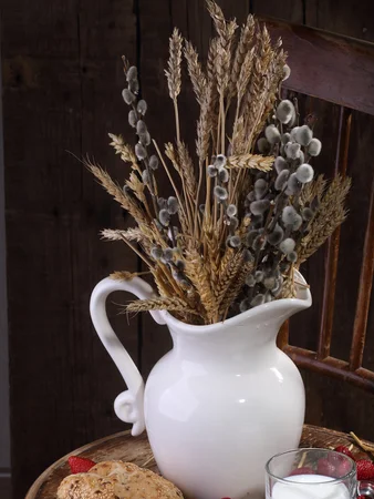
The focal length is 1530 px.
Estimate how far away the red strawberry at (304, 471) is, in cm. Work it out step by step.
Edges: (290, 475), (317, 474)
Actual size ≈ 2.2 cm
Apparent size = √((317 − 290)² + (475 − 474)²) = 27 px
Distance from the camera = focal length × actual size ÷ apparent size = 1530 × 2.2 ÷ 27 = 124.7 cm
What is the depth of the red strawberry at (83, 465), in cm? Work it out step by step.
Edges: (67, 463), (95, 463)
Actual size ≈ 2.6 cm
Apparent size = 95 − 67 = 28 px
Distance from the camera = focal length × actual size ÷ apparent size = 1530 × 2.6 ÷ 28 = 142.1 cm
